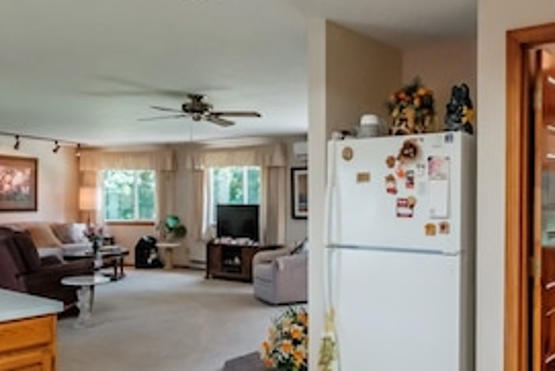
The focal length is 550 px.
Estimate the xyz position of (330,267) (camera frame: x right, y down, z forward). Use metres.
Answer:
(0.29, 0.42, 2.78)

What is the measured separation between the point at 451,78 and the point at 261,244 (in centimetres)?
598

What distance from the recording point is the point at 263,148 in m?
9.20

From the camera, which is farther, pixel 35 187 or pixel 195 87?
pixel 35 187

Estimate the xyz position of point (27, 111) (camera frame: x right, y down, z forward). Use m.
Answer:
(-2.77, -0.83, 6.79)

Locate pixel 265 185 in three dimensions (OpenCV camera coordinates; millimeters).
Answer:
(-129, 10, 9170)

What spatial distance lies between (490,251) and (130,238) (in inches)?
371

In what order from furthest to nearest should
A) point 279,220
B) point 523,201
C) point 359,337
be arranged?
point 279,220 → point 359,337 → point 523,201

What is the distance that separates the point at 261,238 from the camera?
911 cm

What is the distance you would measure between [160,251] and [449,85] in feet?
26.8

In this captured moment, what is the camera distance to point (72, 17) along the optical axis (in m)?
3.13

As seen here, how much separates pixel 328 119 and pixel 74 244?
7259 millimetres

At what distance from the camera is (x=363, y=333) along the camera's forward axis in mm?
2640

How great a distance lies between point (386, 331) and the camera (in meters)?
2.55

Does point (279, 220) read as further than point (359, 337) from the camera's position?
Yes

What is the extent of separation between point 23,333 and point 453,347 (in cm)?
184

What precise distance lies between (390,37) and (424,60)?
0.30m

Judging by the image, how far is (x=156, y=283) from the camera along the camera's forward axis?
8.76 metres

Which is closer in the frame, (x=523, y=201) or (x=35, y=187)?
(x=523, y=201)

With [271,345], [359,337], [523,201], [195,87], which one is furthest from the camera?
[195,87]

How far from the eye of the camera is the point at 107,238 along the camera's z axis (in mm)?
9936

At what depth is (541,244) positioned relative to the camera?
225cm

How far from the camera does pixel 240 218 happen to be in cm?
929
